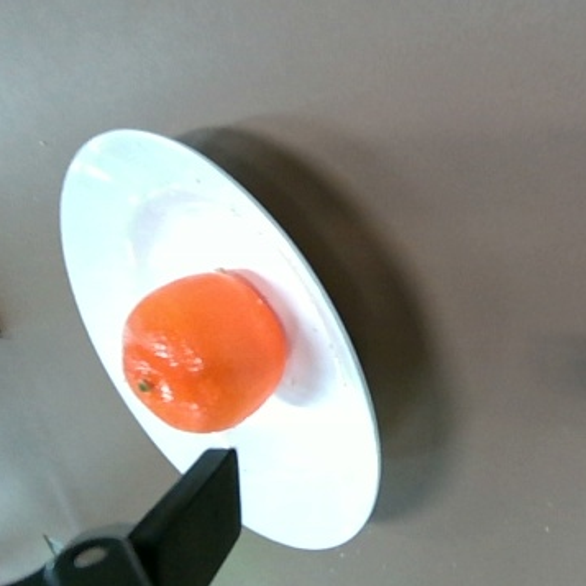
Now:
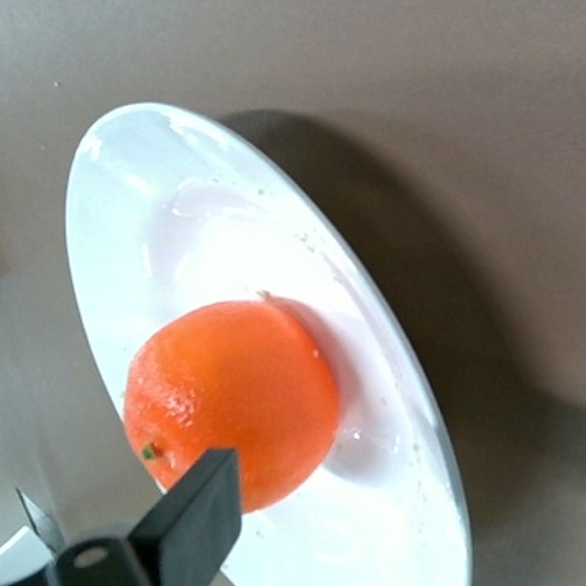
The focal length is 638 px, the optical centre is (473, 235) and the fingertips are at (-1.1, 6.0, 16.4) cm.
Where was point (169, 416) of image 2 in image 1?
[157, 359]
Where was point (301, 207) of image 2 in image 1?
[242, 197]
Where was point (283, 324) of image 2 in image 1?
[238, 288]
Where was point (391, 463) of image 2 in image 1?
[326, 390]
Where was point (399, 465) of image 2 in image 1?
[331, 391]
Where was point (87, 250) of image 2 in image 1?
[82, 247]
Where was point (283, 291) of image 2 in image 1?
[236, 264]
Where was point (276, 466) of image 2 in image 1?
[241, 392]
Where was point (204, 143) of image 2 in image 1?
[166, 156]
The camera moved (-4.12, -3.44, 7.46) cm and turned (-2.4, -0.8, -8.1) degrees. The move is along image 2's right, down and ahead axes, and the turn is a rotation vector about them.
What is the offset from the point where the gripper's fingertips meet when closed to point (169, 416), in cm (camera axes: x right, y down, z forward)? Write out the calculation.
Match in image 1: (157, 359)
Lens distortion: small
With the camera's turn undone = (157, 359) rotated by (2.4, 0.8, 8.1) degrees = (158, 286)
Shift in y = 286 - 416 = -130 px
Pixels from centre = 286 - 235 = 51 px
Depth = (focal length * move down - pixels from centre * move ahead) / shift = (638 * (-3.44) - 51 * 7.46) / (-130) = (-2194.72 - 380.46) / (-130) = -2575.18 / (-130) = 19.8 cm
Right of the camera = (x - centre x) * depth / focal length = (169 - 473) * 19.8 / 638 = -9.4 cm
Down from the camera = (y - centre y) * depth / focal length = (416 - 235) * 19.8 / 638 = 5.6 cm
From the fingertips = (right, down, depth) - fingertips = (-9.4, 5.6, 19.8) - (-1.1, 6.0, 16.4) = (-8.3, -0.4, 3.4) cm
Between the fingers? no
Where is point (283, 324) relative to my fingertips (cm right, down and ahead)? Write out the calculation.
Match in image 1: (238, 288)
Lens distortion: small
With the camera's turn undone = (238, 288) rotated by (2.4, 0.8, 8.1) degrees = (245, 228)
Shift in y = 228 - 324 = -96 px
Pixels from centre = 228 - 235 = -7 px
Depth = (focal length * move down - pixels from centre * move ahead) / shift = (638 * (-3.44) - (-7) * 7.46) / (-96) = (-2194.72 - (-52.22)) / (-96) = -2142.5 / (-96) = 22.3 cm
Right of the camera = (x - centre x) * depth / focal length = (283 - 473) * 22.3 / 638 = -6.6 cm
Down from the camera = (y - centre y) * depth / focal length = (324 - 235) * 22.3 / 638 = 3.1 cm
From the fingertips = (right, down, depth) - fingertips = (-6.6, 3.1, 22.3) - (-1.1, 6.0, 16.4) = (-5.5, -2.9, 5.9) cm
Between the fingers? no
